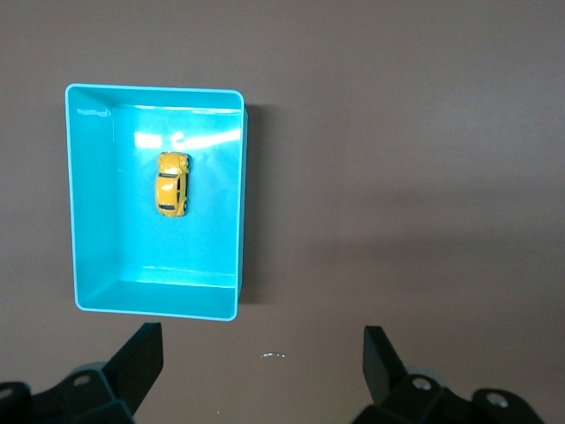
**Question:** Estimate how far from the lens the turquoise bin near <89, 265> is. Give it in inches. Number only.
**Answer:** 20.2

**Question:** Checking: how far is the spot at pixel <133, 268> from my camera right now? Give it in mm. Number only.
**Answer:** 594

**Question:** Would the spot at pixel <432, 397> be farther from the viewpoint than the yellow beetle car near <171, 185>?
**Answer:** no

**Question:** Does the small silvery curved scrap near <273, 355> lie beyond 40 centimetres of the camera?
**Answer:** yes

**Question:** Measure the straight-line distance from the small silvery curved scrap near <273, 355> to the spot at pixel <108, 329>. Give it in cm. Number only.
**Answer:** 30.3

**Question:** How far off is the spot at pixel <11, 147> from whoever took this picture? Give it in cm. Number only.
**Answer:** 56.8

